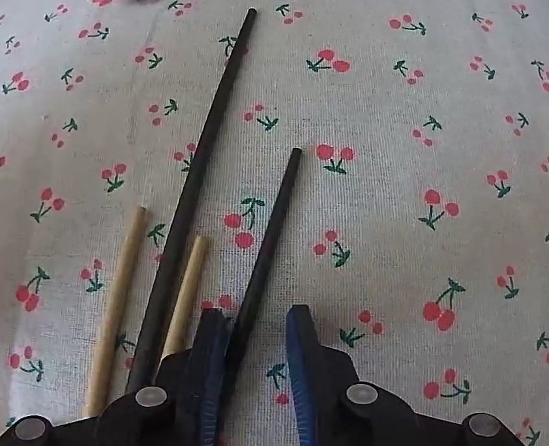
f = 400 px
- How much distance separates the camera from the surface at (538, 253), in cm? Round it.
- 13 centimetres
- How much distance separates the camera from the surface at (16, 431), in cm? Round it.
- 6 centimetres
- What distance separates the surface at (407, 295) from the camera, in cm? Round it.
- 13 centimetres
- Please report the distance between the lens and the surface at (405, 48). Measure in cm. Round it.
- 16 centimetres
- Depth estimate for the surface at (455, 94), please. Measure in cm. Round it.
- 15 centimetres
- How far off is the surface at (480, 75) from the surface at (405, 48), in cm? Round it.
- 4 centimetres
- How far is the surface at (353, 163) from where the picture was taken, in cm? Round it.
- 14 centimetres
